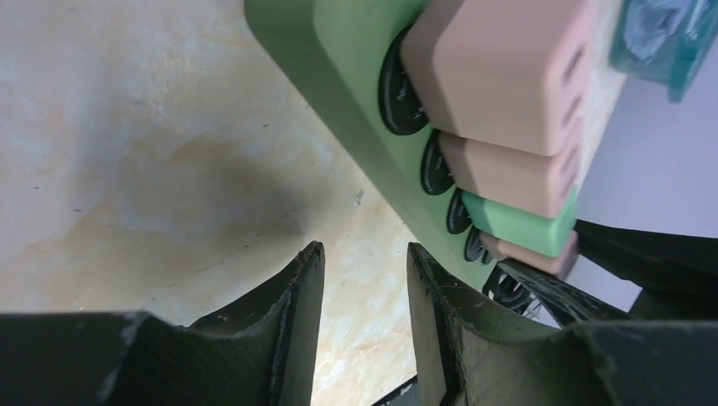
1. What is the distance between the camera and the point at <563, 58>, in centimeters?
8.4 cm
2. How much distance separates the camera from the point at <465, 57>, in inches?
3.8 in
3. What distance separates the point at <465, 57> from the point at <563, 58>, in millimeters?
23 mm
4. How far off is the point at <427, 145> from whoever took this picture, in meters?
0.146 m
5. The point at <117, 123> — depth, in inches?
3.5 in
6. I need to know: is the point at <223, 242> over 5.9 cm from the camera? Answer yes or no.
yes
